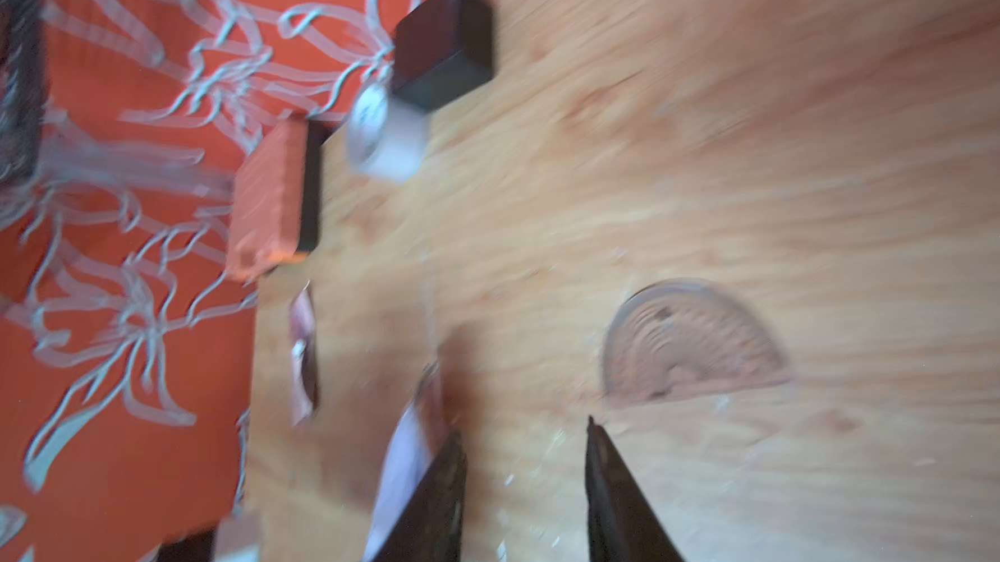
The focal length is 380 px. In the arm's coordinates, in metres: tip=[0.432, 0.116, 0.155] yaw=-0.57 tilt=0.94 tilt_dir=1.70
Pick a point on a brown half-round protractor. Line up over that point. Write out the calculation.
Brown half-round protractor: at (693, 348)
Where the gripper would land: (705, 380)
Gap right in the image ≈ -0.005 m
Gap up in the image ≈ 0.015 m
Image right, in the arm's axes = (cos(yaw), sin(yaw)) = (cos(-0.57), sin(-0.57)) = (0.842, -0.540)
Image up, in the arm's axes = (-sin(yaw), cos(yaw)) = (0.540, 0.842)
Move = gap right × image right + gap up × image up = -0.005 × (0.842, -0.540) + 0.015 × (0.540, 0.842) = (0.004, 0.015) m
Goal = tip + move = (0.432, 0.116) + (0.004, 0.015) = (0.436, 0.131) m
Length of the move = √(0.004² + 0.015²) = 0.016 m
Lined up before moving (within 0.02 m)? 0.016 < 0.02, so yes
